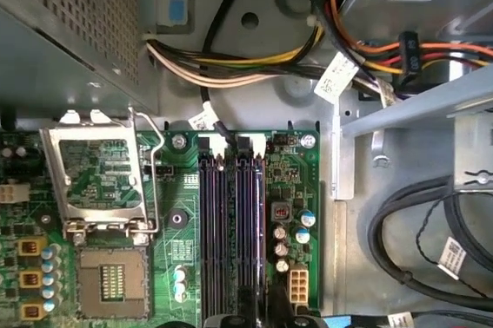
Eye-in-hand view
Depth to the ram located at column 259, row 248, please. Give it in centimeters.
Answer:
16.9
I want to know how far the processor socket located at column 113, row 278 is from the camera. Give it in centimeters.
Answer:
19.6
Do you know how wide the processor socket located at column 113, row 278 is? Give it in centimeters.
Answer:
4.0
